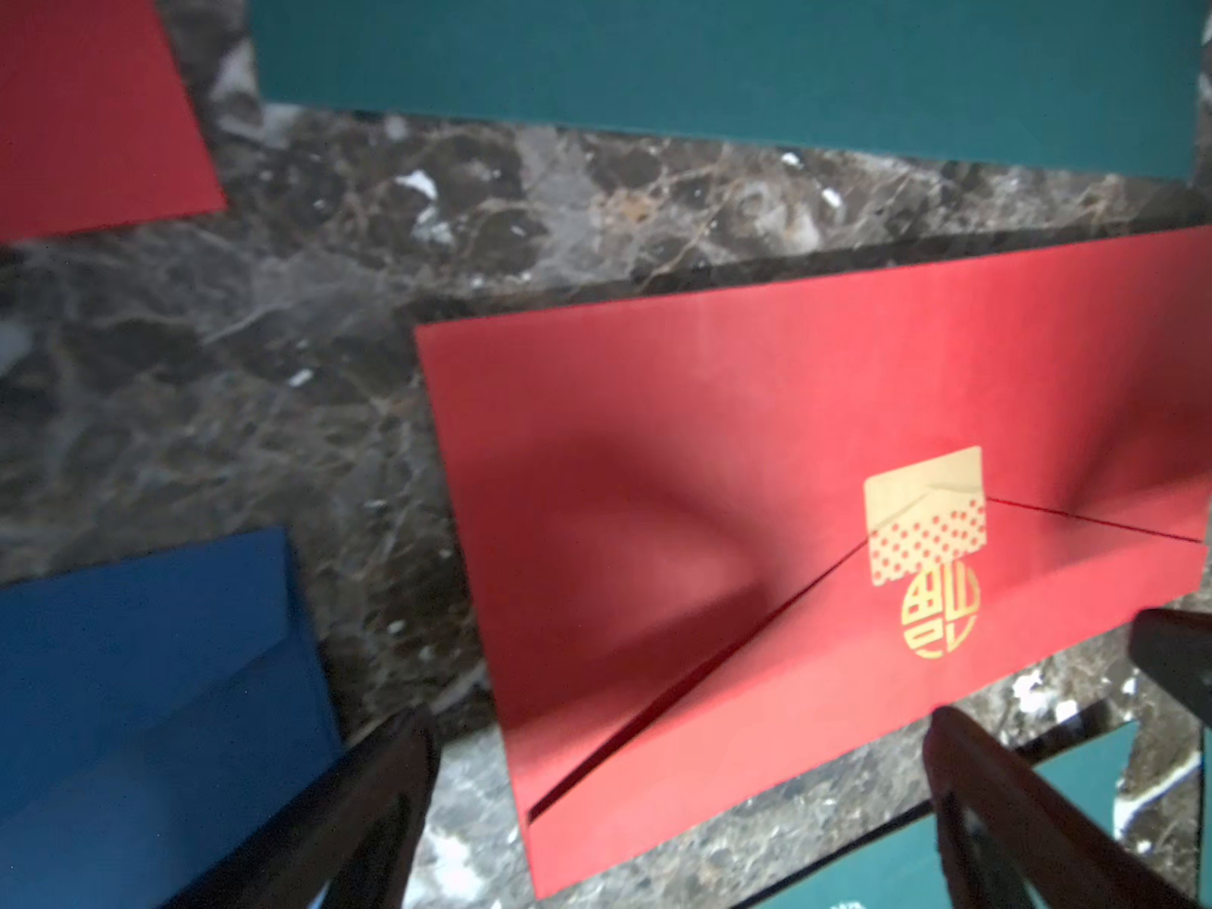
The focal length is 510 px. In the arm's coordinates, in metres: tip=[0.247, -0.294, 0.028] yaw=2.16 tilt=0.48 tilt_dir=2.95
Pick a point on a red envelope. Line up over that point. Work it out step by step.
Red envelope: pixel (671, 437)
Going straight down, the gripper lands at: (644, 688)
Gap right in the picture ≈ 0.004 m
Gap up in the picture ≈ 0.050 m
Picture right, in the arm's axes = (cos(yaw), sin(yaw)) = (cos(2.16), sin(2.16)) = (-0.556, 0.831)
Picture up, in the arm's axes = (-sin(yaw), cos(yaw)) = (-0.831, -0.556)
Move = gap right × picture right + gap up × picture up = 0.004 × (-0.556, 0.831) + 0.050 × (-0.831, -0.556) = (-0.044, -0.024) m
New position = tip + move = (0.247, -0.294) + (-0.044, -0.024) = (0.203, -0.318) m
Distance to move = √((-0.044)² + (-0.024)²) = 0.050 m
Lined up before moving (within 0.02 m)? 0.050 ≥ 0.02, so no
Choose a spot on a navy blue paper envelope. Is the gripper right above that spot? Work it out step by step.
Navy blue paper envelope: pixel (145, 717)
Going straight down, the gripper lands at: (644, 688)
Gap right in the picture ≈ -0.083 m
Gap up in the picture ≈ 0.011 m, ignoring height (the point only appears below the landing spot because of the viewpoint)
Picture right, in the arm's axes = (cos(yaw), sin(yaw)) = (cos(2.16), sin(2.16)) = (-0.556, 0.831)
Picture up, in the arm's axes = (-sin(yaw), cos(yaw)) = (-0.831, -0.556)
Move = gap right × picture right + gap up × picture up = -0.083 × (-0.556, 0.831) + 0.011 × (-0.831, -0.556) = (0.037, -0.075) m
New position = tip + move = (0.247, -0.294) + (0.037, -0.075) = (0.284, -0.369) m
Distance to move = √(0.037² + (-0.075)²) = 0.084 m
Lined up (within 0.02 m)? 0.084 ≥ 0.02, so no
